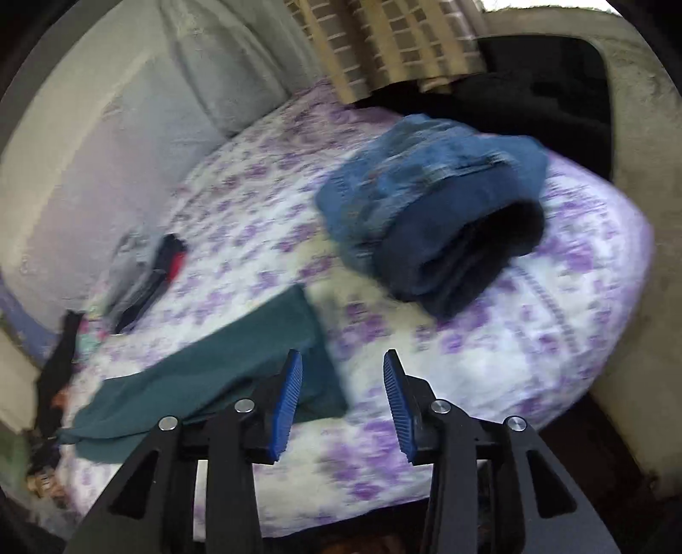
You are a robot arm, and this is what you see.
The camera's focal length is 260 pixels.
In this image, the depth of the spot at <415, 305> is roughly 18.1 centimetres.
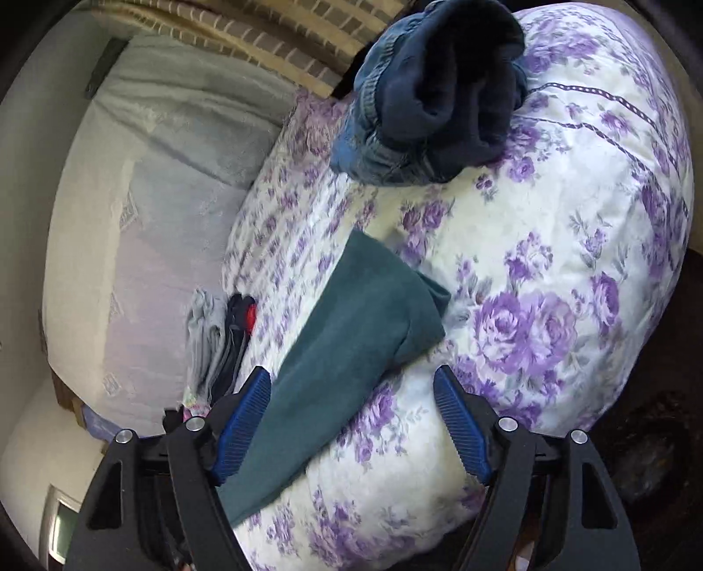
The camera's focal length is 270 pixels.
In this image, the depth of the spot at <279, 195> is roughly 74.0 centimetres.
